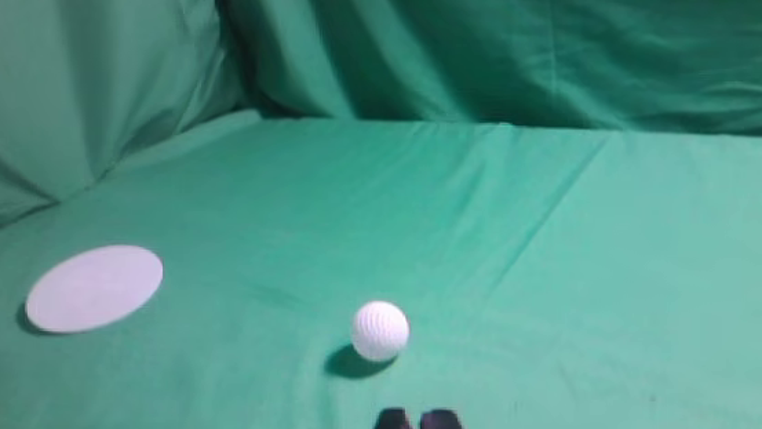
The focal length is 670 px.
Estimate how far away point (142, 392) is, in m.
0.495
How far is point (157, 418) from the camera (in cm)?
46.6
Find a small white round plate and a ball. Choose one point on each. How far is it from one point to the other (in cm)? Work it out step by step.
Small white round plate: pixel (93, 288), depth ≈ 62.1 cm
Ball: pixel (381, 328), depth ≈ 45.1 cm
Offset across the image ≈ 27.2 cm
Depth offset = 62.1 - 45.1 = 17.0 cm
Distance = √(offset across the image² + depth offset²) = √(27.2² + 17.0²) = 32.1 cm
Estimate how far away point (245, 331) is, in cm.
53.3
